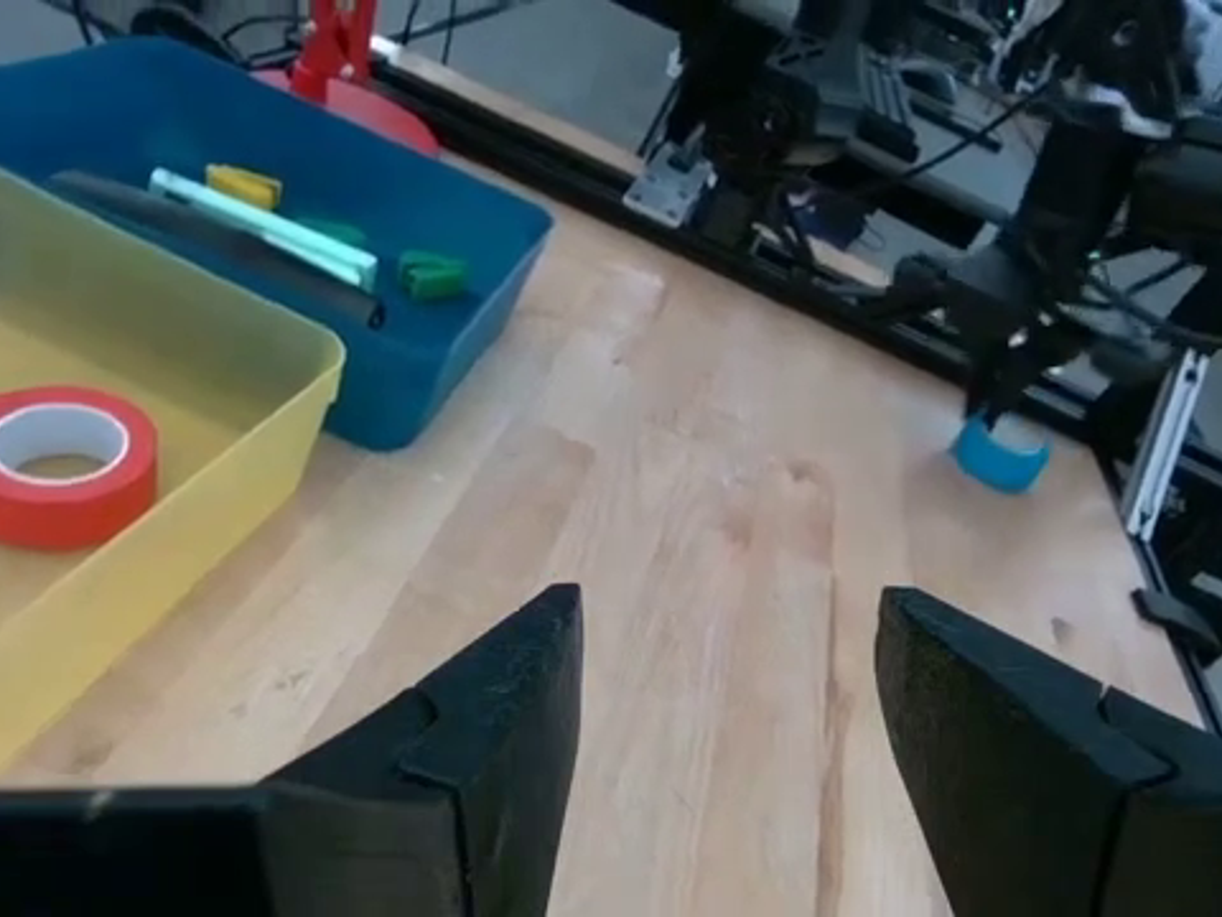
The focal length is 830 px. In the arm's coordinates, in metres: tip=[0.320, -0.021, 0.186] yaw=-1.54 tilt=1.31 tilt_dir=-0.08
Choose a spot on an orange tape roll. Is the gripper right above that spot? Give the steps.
Orange tape roll: pixel (49, 513)
Going straight down, the gripper lands: below the picture
Gap right in the picture ≈ -0.161 m
Gap up in the picture ≈ 0.135 m
Picture right, in the arm's axes = (cos(yaw), sin(yaw)) = (cos(-1.54), sin(-1.54)) = (0.031, -1.000)
Picture up, in the arm's axes = (-sin(yaw), cos(yaw)) = (1.000, 0.031)
Move = gap right × picture right + gap up × picture up = -0.161 × (0.031, -1.000) + 0.135 × (1.000, 0.031) = (0.130, 0.165) m
New position = tip + move = (0.320, -0.021) + (0.130, 0.165) = (0.450, 0.144) m
Distance to move = √(0.130² + 0.165²) = 0.210 m
Lined up (within 0.02 m)? 0.210 ≥ 0.02, so no
